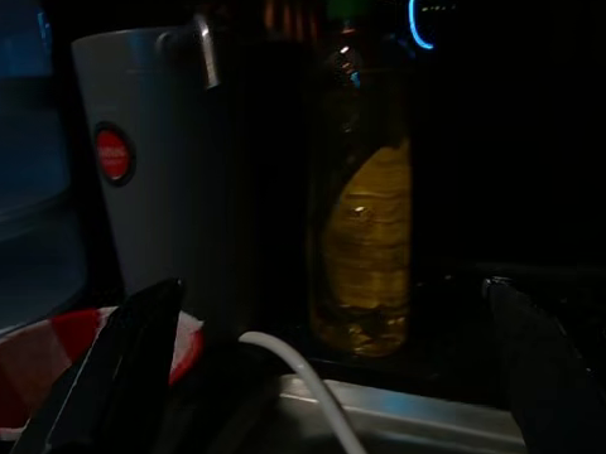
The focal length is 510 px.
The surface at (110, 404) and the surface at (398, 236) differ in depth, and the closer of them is the surface at (110, 404).
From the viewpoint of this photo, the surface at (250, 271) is 41.5 cm away.
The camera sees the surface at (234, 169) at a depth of 38.6 cm.
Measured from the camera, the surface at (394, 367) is 38.6 cm away.
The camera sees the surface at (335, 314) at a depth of 41.8 cm.
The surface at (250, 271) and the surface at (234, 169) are 8.6 cm apart.
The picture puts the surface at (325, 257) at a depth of 41.7 cm.
